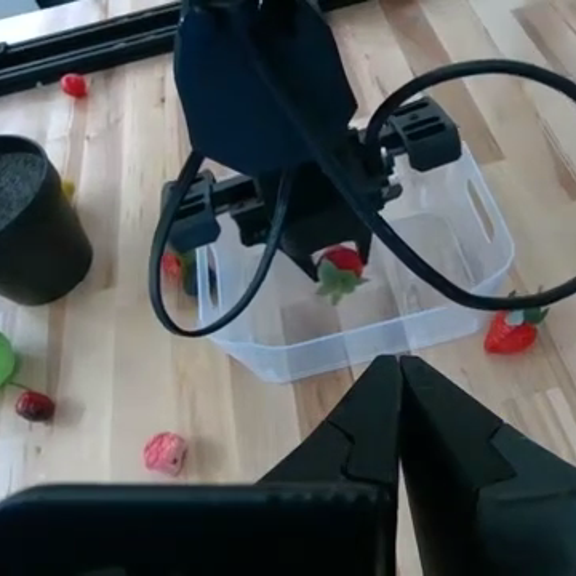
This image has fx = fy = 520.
How far am I from the black pot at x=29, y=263, measured at the fingertips? Tell me briefly. roughly 0.379 m
How far does the strawberry at x=509, y=338 sit to either side of the jaws? Tell me briefly. Something like 0.089 m to the right.
If I want the fingers aimed exactly at the small red fruit at x=32, y=407, how do I shift them without going forward? Answer in a sentence. Move the gripper 0.241 m to the left and 0.144 m down.
The small red fruit at x=32, y=407: still ahead of the fingertips after they advance 0.3 m in the direction they face? no
